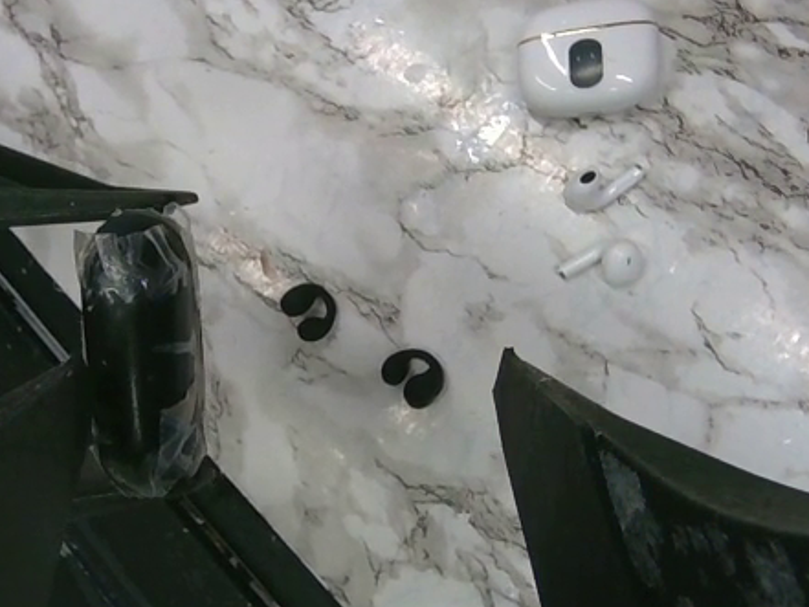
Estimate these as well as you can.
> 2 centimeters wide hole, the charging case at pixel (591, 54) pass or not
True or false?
false
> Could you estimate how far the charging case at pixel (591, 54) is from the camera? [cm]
Measured from the camera, the charging case at pixel (591, 54) is 28 centimeters away.
